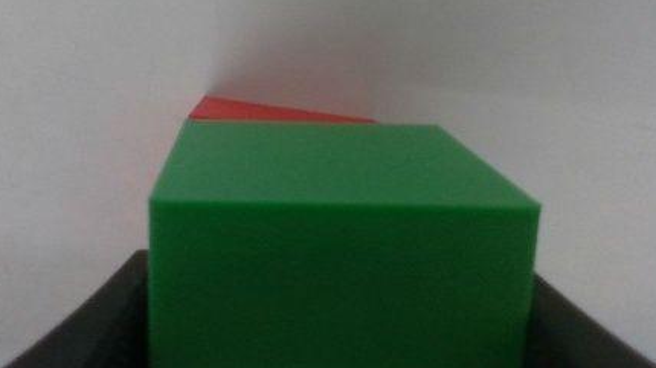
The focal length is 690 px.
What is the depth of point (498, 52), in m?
0.20
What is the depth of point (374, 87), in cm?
19.9
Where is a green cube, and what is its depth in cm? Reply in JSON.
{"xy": [340, 246], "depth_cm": 10.5}
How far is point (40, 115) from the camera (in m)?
0.19
